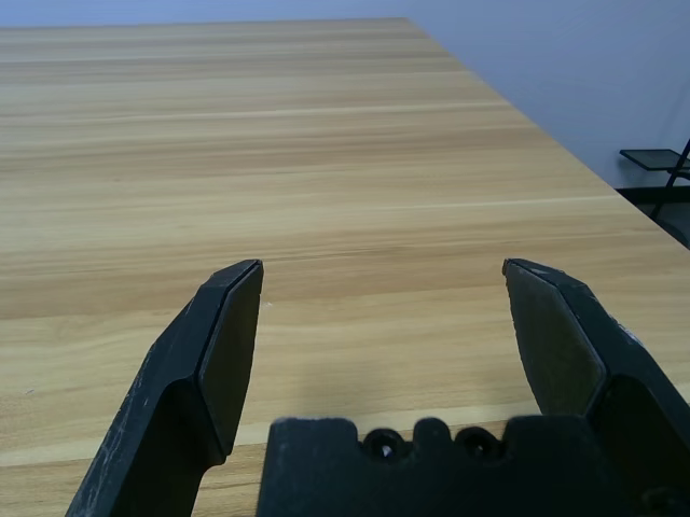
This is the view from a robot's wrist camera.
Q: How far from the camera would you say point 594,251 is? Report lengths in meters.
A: Its depth is about 0.253 meters.
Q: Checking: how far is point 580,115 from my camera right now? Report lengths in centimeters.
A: Maybe 141.0 centimeters.
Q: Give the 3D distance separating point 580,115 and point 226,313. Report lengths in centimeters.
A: It's about 163.5 centimeters.
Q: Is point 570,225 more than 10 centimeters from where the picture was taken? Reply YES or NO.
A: YES
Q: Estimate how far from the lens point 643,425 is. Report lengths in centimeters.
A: Looks like 7.3 centimeters.
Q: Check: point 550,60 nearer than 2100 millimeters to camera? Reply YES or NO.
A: YES
